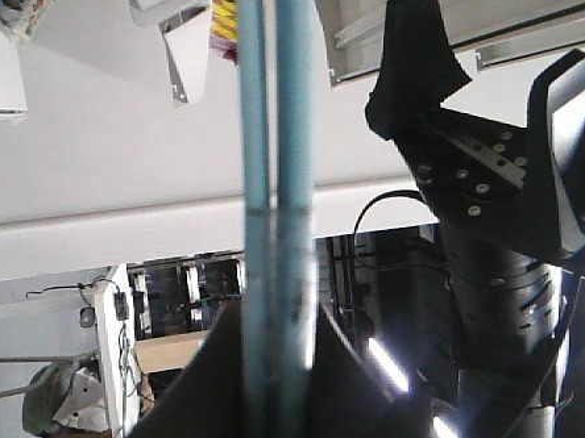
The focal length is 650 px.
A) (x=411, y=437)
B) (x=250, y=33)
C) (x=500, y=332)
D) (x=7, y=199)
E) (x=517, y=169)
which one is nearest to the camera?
(x=411, y=437)

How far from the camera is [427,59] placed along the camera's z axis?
0.310 metres

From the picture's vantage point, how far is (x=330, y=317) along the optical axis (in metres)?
0.103

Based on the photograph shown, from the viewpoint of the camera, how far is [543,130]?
240 mm

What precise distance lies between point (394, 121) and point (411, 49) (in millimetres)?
37

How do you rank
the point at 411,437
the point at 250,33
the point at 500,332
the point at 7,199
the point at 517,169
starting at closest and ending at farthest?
the point at 411,437 < the point at 250,33 < the point at 517,169 < the point at 500,332 < the point at 7,199

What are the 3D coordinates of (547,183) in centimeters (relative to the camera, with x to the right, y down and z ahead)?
(9.9, -1.4, 25.5)

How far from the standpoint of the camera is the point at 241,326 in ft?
0.313

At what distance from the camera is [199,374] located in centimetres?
8.5

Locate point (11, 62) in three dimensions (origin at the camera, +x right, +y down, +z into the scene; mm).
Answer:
(-460, -257, 1044)

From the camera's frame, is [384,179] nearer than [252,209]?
No

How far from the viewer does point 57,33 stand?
1.181 metres

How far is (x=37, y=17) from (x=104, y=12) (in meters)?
0.158

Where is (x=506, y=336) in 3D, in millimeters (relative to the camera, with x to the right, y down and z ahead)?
(119, 65, 370)

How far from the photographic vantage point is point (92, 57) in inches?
47.51

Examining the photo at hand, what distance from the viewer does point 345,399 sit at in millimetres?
81

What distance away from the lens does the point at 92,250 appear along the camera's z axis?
1.324 metres

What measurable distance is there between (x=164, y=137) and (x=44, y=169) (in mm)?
240

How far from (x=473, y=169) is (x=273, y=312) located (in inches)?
9.02

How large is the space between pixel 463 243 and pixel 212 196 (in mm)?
1040

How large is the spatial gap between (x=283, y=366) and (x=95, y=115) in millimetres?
1236

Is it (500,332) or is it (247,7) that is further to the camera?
(500,332)
